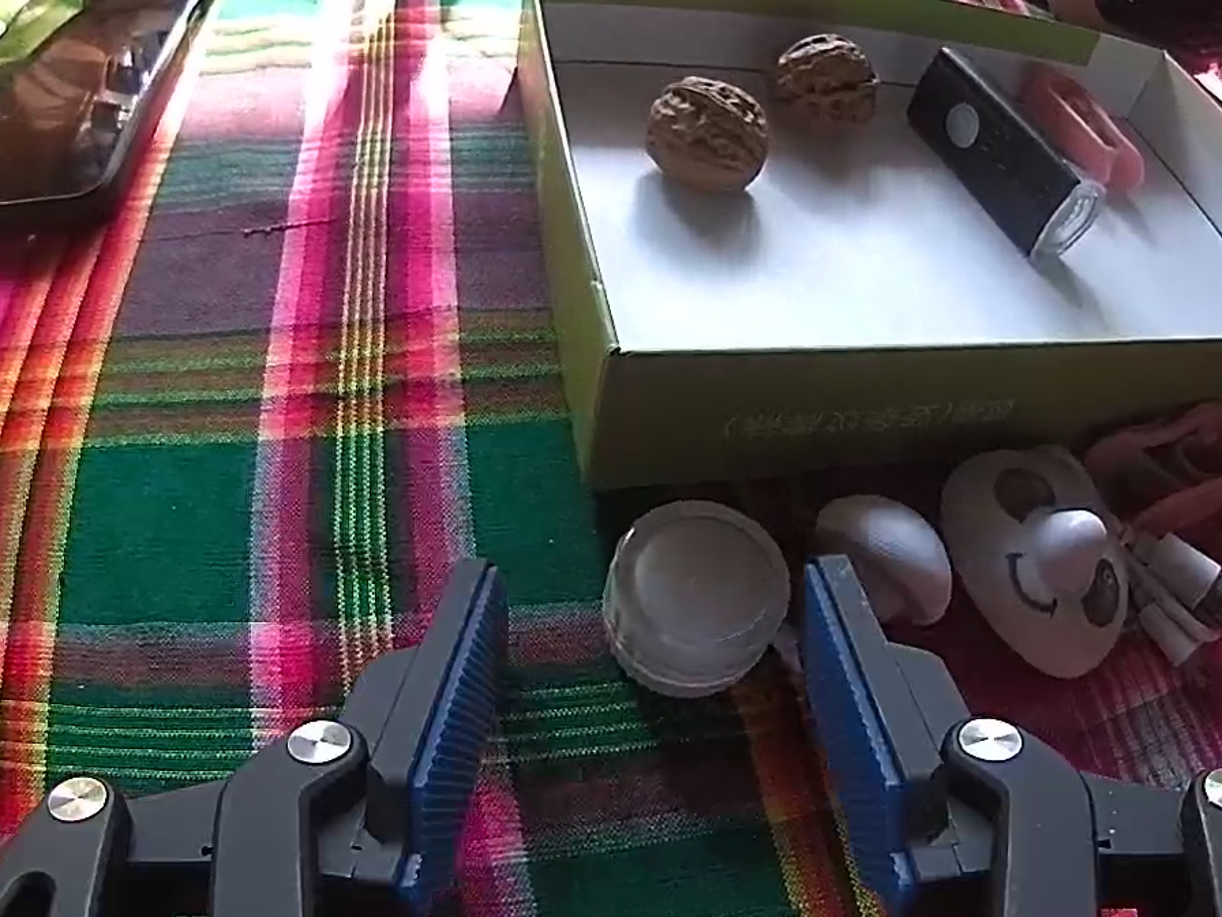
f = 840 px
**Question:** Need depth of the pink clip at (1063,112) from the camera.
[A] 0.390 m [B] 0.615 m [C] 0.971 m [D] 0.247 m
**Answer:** D

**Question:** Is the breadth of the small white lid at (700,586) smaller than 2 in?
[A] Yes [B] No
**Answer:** A

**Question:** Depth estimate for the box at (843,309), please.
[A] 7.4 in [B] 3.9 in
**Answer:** A

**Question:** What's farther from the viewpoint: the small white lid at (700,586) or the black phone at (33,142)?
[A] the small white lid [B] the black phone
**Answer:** B

